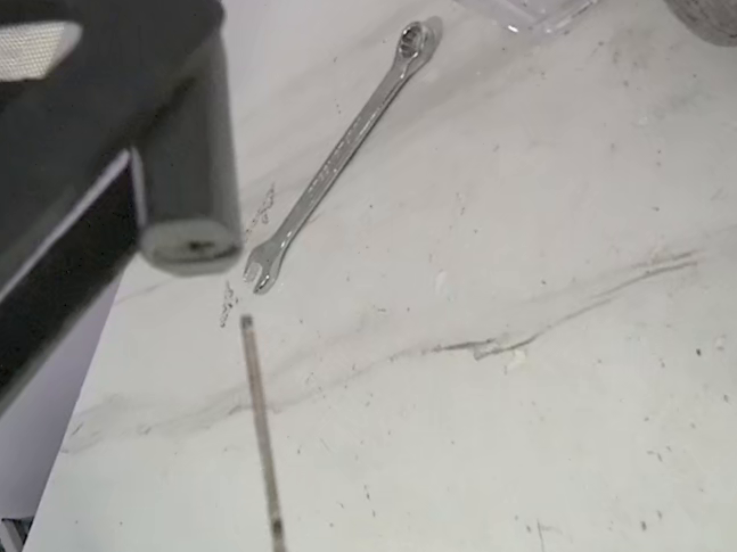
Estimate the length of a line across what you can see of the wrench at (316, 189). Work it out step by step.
Actual size ≈ 18.1 cm
Edge pixels: (250, 286), (434, 18)
Size in the image = √((434 − 250)² + (286 − 18)²) = 325 px
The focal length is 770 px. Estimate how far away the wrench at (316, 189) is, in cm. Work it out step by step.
Depth = focal length × actual size ÷ size in the image = 770 × 18.1 ÷ 325 = 42.9 cm
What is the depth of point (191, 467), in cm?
45.5
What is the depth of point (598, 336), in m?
0.275
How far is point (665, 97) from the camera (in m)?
0.286
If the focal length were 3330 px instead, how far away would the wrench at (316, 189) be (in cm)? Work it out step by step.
Depth = focal length × actual size ÷ size in the image = 3330 × 18.1 ÷ 325 = 185.5 cm
